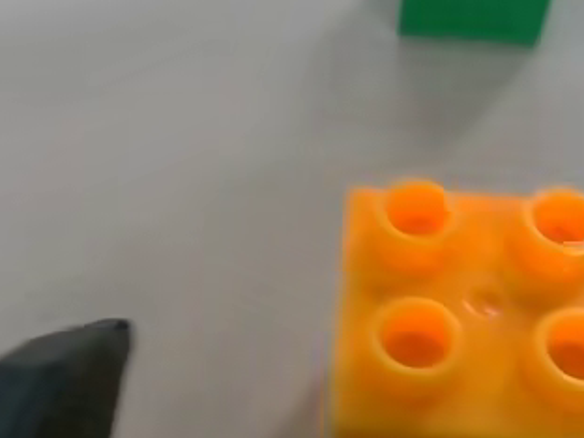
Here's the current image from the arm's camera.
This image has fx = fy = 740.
[request] Which is nearer to the camera, would you say: the surface at (371,23) or the orange cube located at (493,367)? Use a full sentence.
[reply] Comparing how far the surface at (371,23) and the orange cube located at (493,367) are from the camera, the nearer is the orange cube located at (493,367).
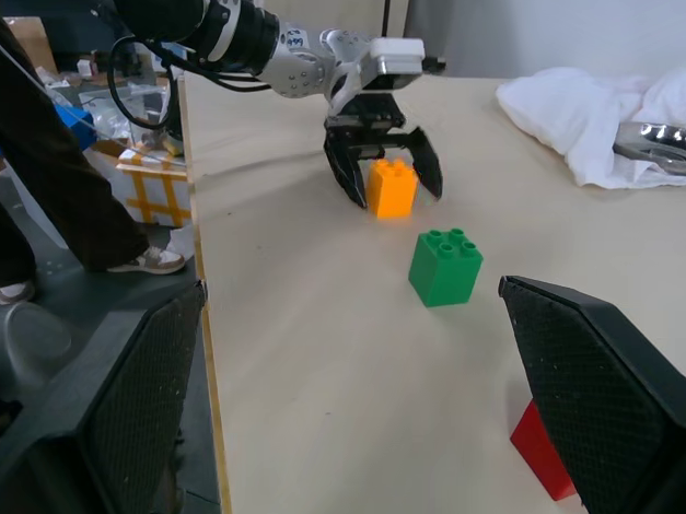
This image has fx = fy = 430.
[request] Which is nearer to the camera, would you say: the green cube located at (445,267) or the surface at (445,470)? Use a full sentence.
[reply] Comparing how far the green cube located at (445,267) and the surface at (445,470) are from the camera, the nearer is the surface at (445,470).
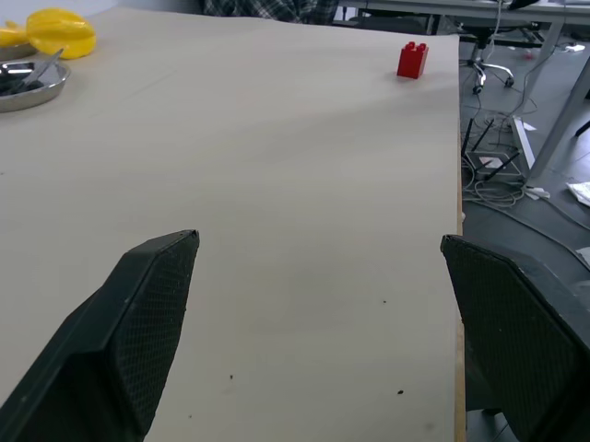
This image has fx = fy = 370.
[request] Which is nearer to the camera, would you say: the surface at (29,49) or the surface at (455,338)? Use a full sentence.
[reply] Comparing how far the surface at (29,49) and the surface at (455,338) are from the camera, the nearer is the surface at (455,338).
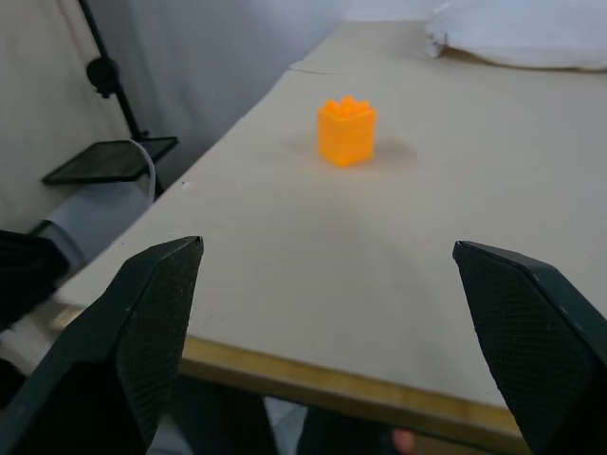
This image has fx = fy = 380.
[request] Which is nearer to the camera, would you say: the surface at (529,394) or the orange cube located at (346,130)? Use a full sentence.
[reply] Comparing how far the surface at (529,394) and the orange cube located at (346,130) are from the camera, the nearer is the surface at (529,394).
